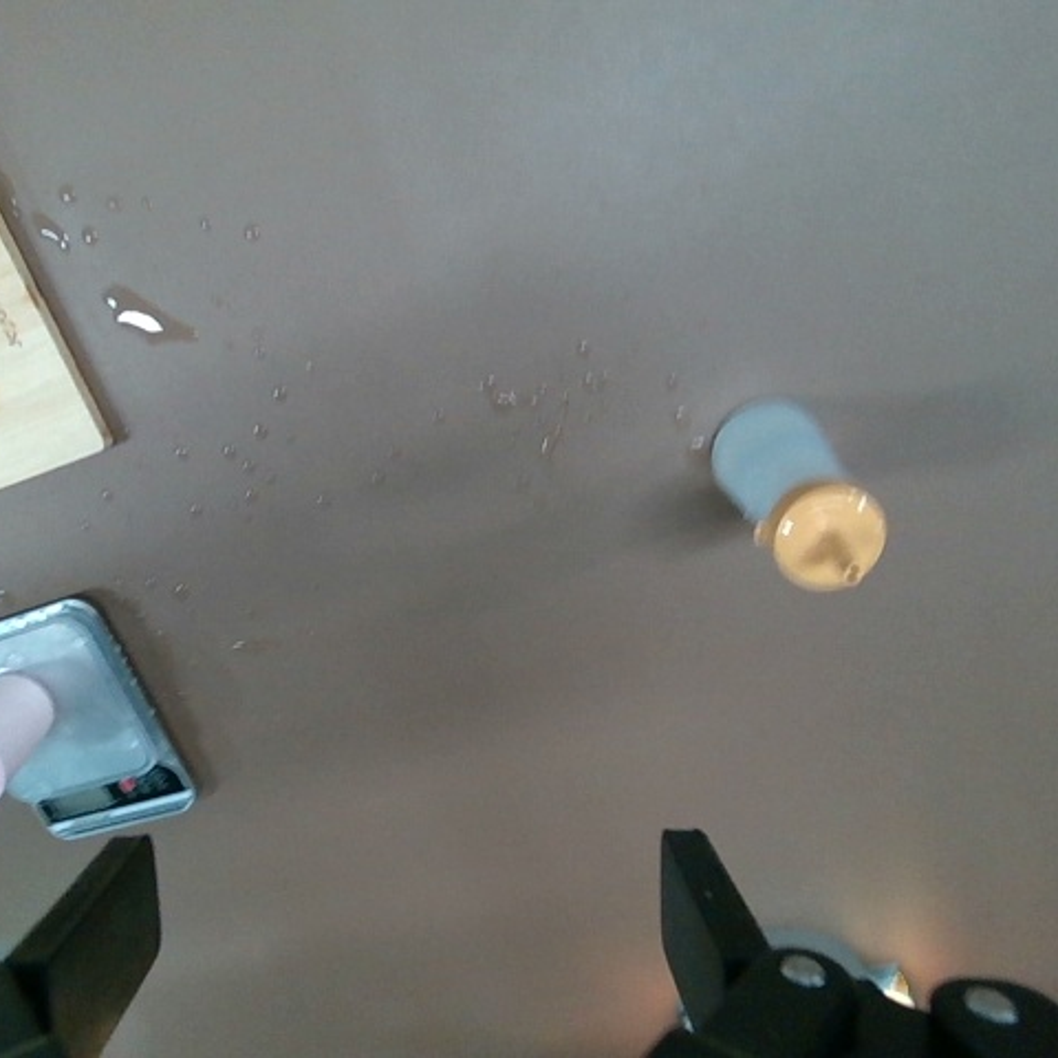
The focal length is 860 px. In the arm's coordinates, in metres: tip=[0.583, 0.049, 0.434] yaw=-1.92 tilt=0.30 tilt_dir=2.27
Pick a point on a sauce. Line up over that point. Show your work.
Sauce: at (801, 490)
Where the gripper would land: (542, 384)
Offset right in the picture: about 0.138 m
Offset up in the picture: about -0.021 m
Picture right, in the arm's axes = (cos(yaw), sin(yaw)) = (cos(-1.92), sin(-1.92)) = (-0.342, -0.940)
Picture up, in the arm's axes = (-sin(yaw), cos(yaw)) = (0.940, -0.342)
Move = offset right * picture right + offset up * picture up = 0.138 * (-0.342, -0.940) + (-0.021) * (0.940, -0.342) = (-0.067, -0.123) m
Goal = tip + move = (0.583, 0.049) + (-0.067, -0.123) = (0.516, -0.074) m
Distance to move = sqrt((-0.067)^2 + (-0.123)^2) = 0.140 m
Lined up before the move (within 0.02 m)? 0.140 >= 0.02, so no
